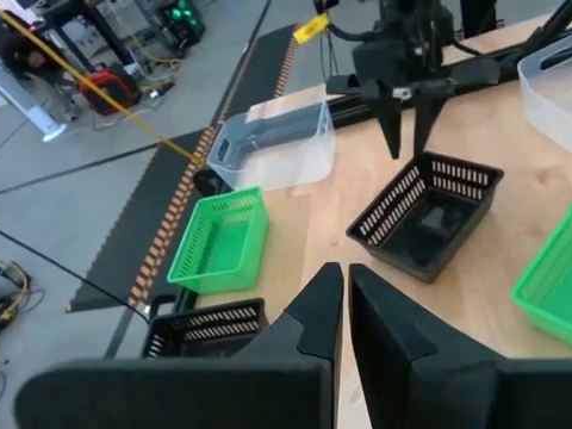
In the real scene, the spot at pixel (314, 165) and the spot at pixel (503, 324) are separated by 34.1 centimetres, point to point.
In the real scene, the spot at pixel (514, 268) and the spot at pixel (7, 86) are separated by 528.7 centimetres, point to point.
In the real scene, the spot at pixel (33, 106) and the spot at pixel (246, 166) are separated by 472.3 centimetres, point to point.
